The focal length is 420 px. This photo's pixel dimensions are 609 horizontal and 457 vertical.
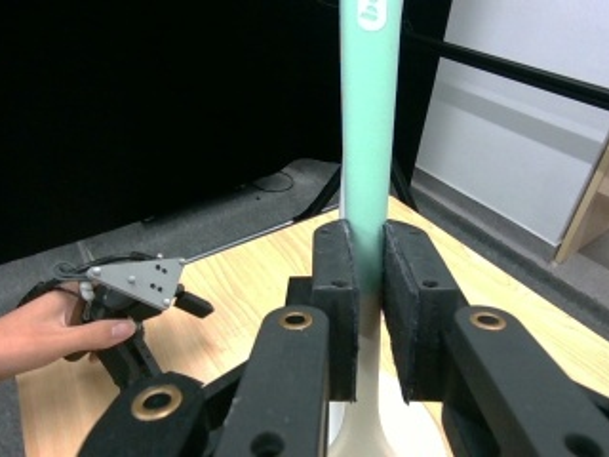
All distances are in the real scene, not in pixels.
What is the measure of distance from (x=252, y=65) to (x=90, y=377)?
4.274ft

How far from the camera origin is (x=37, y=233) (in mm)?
1440

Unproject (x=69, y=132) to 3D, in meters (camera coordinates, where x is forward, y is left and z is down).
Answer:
(1.316, 0.721, -0.297)

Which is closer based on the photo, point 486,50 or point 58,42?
point 58,42

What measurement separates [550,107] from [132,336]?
142.5 centimetres

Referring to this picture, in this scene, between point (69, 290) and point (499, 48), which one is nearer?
point (69, 290)

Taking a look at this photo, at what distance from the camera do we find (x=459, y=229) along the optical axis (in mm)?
1656

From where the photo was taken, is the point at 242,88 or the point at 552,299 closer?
the point at 552,299

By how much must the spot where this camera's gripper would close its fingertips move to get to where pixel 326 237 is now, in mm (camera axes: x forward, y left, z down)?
(-18, 11, -5)

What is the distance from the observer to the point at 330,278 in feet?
0.252

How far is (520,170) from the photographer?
1.478m

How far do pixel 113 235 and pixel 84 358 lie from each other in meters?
1.258

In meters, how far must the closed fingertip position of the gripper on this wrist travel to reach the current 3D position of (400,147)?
1.571

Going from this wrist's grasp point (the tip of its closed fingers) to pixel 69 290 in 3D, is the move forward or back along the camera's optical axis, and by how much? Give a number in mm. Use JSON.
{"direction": "forward", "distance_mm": 272}

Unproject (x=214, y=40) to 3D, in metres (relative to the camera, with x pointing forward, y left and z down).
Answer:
(1.398, 0.299, -0.627)

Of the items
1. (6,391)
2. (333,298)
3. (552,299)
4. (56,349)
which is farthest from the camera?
(552,299)

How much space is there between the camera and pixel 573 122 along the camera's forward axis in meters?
1.260

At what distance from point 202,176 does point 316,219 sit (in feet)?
3.529

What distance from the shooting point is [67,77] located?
1.230 metres

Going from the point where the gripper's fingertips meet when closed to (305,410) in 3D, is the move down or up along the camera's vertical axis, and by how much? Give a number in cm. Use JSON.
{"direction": "down", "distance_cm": 1.6}

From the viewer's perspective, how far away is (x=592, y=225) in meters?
1.480

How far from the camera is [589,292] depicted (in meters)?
1.356

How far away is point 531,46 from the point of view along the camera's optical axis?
4.211ft

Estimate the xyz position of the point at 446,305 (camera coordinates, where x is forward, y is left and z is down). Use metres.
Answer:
(0.074, -0.026, 0.014)

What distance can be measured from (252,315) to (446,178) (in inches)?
58.34

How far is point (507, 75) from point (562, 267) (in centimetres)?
77.8

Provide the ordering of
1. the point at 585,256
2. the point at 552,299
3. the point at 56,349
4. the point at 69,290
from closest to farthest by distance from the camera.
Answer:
the point at 56,349
the point at 69,290
the point at 552,299
the point at 585,256
